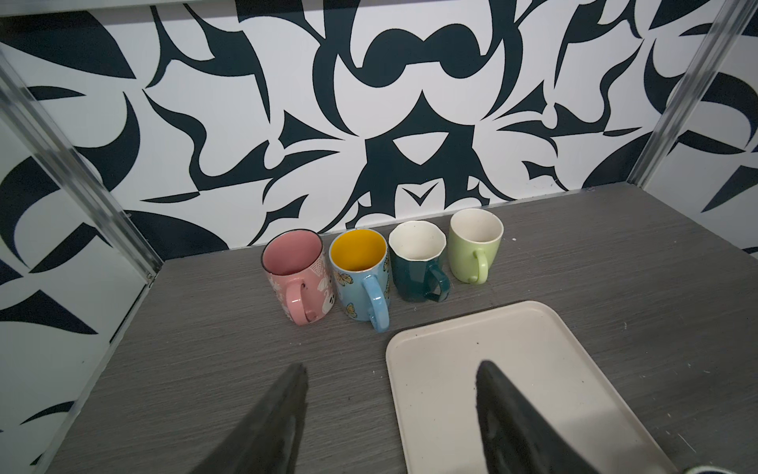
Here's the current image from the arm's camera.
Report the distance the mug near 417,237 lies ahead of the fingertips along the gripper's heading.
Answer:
316 mm
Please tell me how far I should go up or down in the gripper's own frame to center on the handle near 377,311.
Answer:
down: 157 mm
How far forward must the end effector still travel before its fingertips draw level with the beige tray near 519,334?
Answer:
223 mm
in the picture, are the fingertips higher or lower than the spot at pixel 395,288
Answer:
lower
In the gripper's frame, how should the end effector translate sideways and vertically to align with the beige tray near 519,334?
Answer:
right: 199 mm and down: 225 mm
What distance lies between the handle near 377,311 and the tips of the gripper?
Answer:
253 mm
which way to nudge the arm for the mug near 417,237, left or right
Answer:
right
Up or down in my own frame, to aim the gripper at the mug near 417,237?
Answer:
down
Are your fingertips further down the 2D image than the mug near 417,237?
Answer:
yes
